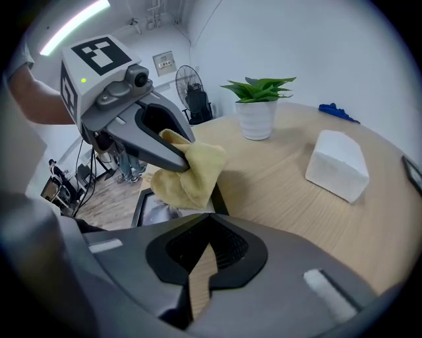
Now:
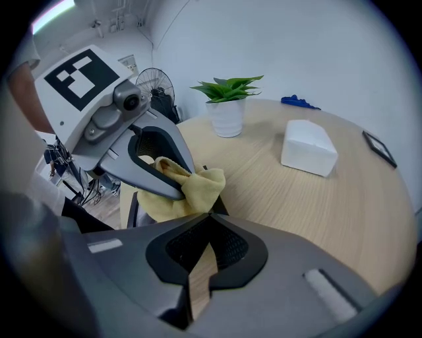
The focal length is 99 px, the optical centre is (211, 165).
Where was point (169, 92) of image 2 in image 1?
[203, 89]
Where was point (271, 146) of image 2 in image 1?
[299, 157]
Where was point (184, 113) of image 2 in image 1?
[218, 111]
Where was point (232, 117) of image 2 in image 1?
[260, 120]
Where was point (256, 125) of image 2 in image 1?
[287, 131]
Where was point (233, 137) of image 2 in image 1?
[260, 141]
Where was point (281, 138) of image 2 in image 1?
[310, 150]
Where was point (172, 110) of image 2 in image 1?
[206, 107]
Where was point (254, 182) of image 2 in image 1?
[271, 192]
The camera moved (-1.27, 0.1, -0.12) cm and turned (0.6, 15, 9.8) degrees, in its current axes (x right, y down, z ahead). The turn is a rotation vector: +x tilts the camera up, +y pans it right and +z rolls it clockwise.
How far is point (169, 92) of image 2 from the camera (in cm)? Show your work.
In image 1: (203, 89)
Lens distortion: too large to triangulate
Depth ≈ 170.3 cm
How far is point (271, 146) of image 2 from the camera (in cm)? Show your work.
In image 1: (299, 157)
Lens distortion: too large to triangulate
Depth ≈ 20.6 cm
